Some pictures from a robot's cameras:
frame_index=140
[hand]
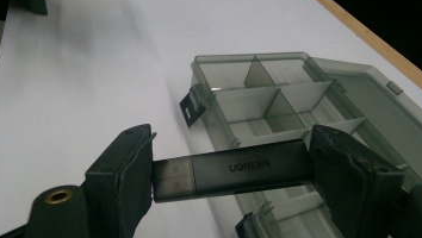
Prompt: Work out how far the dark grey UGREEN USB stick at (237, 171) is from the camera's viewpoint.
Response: 3.3 inches

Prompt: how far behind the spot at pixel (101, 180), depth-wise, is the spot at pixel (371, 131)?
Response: 6.3 inches

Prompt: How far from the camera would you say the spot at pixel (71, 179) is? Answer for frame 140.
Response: 7.1 inches

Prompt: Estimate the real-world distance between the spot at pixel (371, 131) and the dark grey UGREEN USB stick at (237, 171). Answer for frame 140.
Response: 7.3 inches

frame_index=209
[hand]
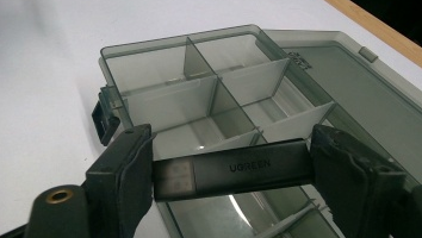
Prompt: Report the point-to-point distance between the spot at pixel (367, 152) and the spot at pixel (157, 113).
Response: 5.0 inches

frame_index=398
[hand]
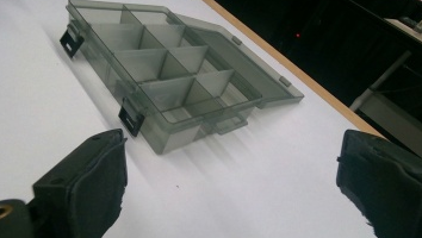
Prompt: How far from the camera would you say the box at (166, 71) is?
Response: 11.3 inches

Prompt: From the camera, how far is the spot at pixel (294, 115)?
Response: 14.6 inches

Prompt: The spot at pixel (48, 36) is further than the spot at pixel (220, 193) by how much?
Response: 2.5 inches

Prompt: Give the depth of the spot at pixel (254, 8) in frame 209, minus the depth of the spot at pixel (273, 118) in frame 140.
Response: 3.7 inches

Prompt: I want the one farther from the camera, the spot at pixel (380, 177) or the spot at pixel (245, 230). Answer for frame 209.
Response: the spot at pixel (245, 230)

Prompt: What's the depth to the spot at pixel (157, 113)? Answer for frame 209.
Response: 6.7 inches

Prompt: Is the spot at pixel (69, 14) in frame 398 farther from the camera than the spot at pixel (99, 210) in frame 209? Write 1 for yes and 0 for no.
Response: 1

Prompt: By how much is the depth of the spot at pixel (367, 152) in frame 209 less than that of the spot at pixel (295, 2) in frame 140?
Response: 16.4 inches

